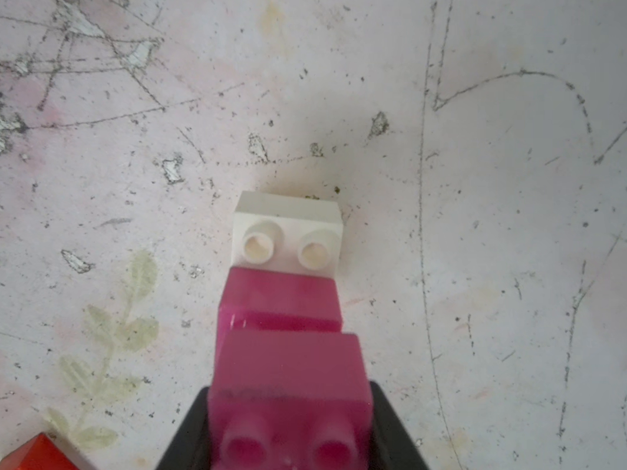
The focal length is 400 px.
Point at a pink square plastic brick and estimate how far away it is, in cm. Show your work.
Position in the image: (290, 390)
Edges: (210, 433), (368, 438)
Apparent span = √((368 - 210)² + (438 - 433)²) = 158 px
Physical span ≈ 3.1 cm
Depth = focal length · physical span / apparent span = 400 · 3.1 / 158 = 7.8 cm
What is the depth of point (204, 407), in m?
0.084
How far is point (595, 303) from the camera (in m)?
0.182
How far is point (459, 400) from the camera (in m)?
0.198
